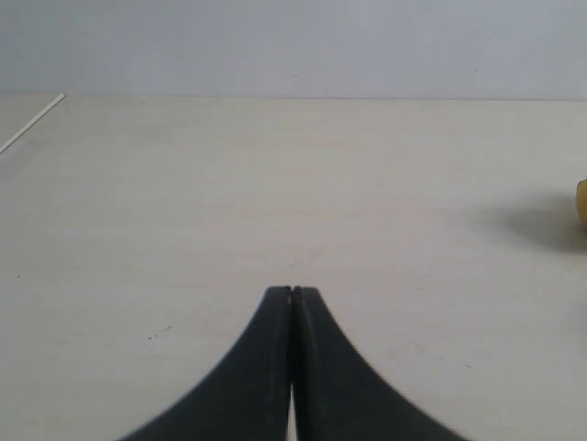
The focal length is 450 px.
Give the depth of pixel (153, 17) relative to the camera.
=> 0.597 m
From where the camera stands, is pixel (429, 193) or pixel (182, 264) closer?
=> pixel (182, 264)
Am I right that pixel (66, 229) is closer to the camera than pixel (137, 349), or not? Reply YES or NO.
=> NO
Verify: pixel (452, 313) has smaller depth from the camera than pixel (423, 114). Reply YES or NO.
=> YES
